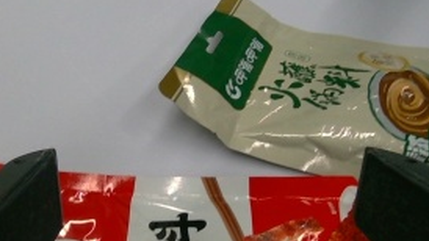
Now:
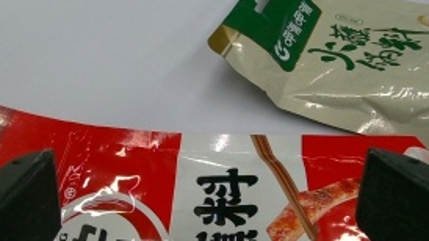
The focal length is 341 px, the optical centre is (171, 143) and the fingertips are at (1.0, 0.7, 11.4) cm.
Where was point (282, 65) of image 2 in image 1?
[233, 104]
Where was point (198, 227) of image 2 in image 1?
out of view
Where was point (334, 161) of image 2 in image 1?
[278, 203]
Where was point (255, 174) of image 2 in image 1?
[204, 218]
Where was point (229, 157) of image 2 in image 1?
[180, 200]
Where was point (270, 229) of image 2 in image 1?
out of view
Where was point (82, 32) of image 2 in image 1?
[40, 70]
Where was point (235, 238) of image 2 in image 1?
out of view
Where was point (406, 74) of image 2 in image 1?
[345, 113]
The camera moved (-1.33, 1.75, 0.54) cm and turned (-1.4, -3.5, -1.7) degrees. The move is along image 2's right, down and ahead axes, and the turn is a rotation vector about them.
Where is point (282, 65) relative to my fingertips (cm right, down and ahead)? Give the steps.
In image 1: (233, 104)
Lens distortion: small
Without the rotation = (233, 104) rotated by (1.4, 3.5, 1.7) degrees = (256, 97)
Shift in y = 97 - 65 = 32 px
Pixels from centre = 97 - 143 = -46 px
Depth = (focal length · move down - pixels from centre · move ahead) / shift = (341 · 1.75 - (-46) · 0.54) / 32 = (596.75 - (-24.84)) / 32 = 621.59 / 32 = 19.4 cm
Right of the camera = (x - centre x) · depth / focal length = (282 - 171) · 19.4 / 341 = 6.3 cm
Down from the camera = (y - centre y) · depth / focal length = (65 - 143) · 19.4 / 341 = -4.4 cm
From the fingertips = (right, down, depth) - fingertips = (6.3, -4.4, 19.4) - (1.0, 0.7, 11.4) = (5.3, -5.1, 8.0) cm
Between the fingers? no
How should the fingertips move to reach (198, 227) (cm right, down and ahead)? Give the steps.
In image 1: out of view, so can't triangulate
Estimated depth ≈ 14.4 cm
Right of the camera = (x - centre x) · depth / focal length = (198 - 171) · 14.4 / 341 = 1.1 cm
Down from the camera = (y - centre y) · depth / focal length = (227 - 143) · 14.4 / 341 = 3.5 cm
From the fingertips = (right, down, depth) - fingertips = (1.1, 3.5, 14.4) - (1.0, 0.7, 11.4) = (0.1, 2.8, 3.0) cm
Between the fingers? no
